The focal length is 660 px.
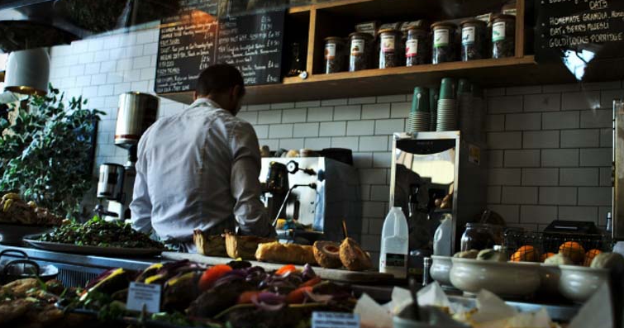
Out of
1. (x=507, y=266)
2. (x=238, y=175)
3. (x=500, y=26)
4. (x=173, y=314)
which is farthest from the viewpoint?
(x=500, y=26)

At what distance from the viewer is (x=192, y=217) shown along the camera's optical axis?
2.85m

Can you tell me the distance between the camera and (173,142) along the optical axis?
296 centimetres

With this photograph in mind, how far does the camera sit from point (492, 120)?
4.33m

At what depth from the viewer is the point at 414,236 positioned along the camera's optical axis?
389 cm

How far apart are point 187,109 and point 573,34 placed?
2189 millimetres

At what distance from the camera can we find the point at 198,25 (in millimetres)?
5267

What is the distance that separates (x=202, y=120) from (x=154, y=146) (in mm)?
266

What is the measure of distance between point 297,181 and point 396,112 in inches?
35.0

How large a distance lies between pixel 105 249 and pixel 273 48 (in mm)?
2821

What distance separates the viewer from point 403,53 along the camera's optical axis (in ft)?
14.3

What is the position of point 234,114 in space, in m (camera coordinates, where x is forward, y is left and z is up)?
(3.24, 0.38, 0.24)

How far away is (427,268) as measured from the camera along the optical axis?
196 cm

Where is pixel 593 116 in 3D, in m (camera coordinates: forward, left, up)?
(4.01, -1.71, 0.29)

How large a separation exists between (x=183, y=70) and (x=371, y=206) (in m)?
1.88

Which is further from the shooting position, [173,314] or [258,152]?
[258,152]

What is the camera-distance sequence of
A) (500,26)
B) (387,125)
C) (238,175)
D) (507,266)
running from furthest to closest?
(387,125) > (500,26) > (238,175) > (507,266)

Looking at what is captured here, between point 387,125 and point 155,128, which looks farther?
point 387,125

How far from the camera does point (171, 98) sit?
217 inches

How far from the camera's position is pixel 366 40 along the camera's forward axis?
4458 millimetres

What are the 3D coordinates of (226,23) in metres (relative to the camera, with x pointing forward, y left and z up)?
(5.12, 0.66, 1.09)

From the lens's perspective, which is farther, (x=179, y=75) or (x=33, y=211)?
(x=179, y=75)

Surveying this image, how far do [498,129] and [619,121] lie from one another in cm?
101
